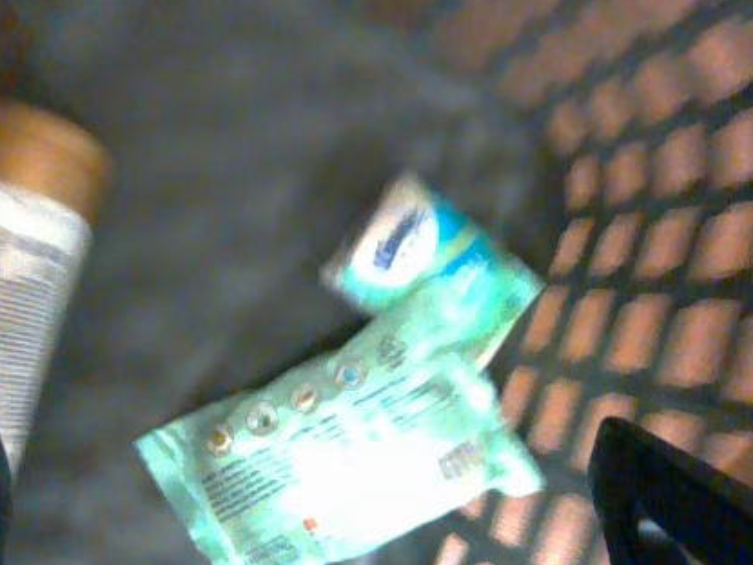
[request] To close the gap between the brown cap at pixel (33, 157) and the pale green packet at pixel (347, 465) by moving only the pale green packet at pixel (347, 465), which way should the arm slide it in the image, left or right?
[reply] Left
[request] After turning this image a quarter turn counterclockwise, is the pale green packet at pixel (347, 465) above or below the brown cap at pixel (33, 157)?
[reply] Above
[request] Scanning the photo bottom row first and moving up, which gets encountered later, the pale green packet at pixel (347, 465) or the brown cap at pixel (33, 157)?
[reply] The brown cap
[request] Trimming the image upward from its lower edge, which of the smaller teal packet at pixel (420, 255) or the pale green packet at pixel (347, 465) is the last to be trimmed off?
[reply] The smaller teal packet
